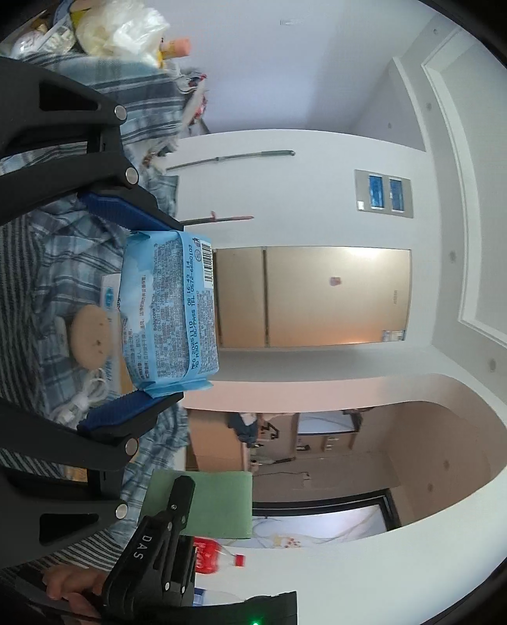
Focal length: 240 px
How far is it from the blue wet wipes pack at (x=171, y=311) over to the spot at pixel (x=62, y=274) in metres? 0.24 m
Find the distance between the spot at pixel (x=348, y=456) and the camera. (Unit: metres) 2.00 m
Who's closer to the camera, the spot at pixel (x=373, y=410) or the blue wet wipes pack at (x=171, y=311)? the blue wet wipes pack at (x=171, y=311)
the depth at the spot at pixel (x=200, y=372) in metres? 0.10 m
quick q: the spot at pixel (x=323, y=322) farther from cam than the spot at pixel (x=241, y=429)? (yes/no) no
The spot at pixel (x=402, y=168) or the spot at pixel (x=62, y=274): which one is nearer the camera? the spot at pixel (x=62, y=274)
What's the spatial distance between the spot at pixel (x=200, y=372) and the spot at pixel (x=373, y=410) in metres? 2.32 m
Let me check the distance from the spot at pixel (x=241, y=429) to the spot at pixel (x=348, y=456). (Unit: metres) 1.42 m
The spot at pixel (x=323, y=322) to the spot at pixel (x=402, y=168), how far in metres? 1.47 m
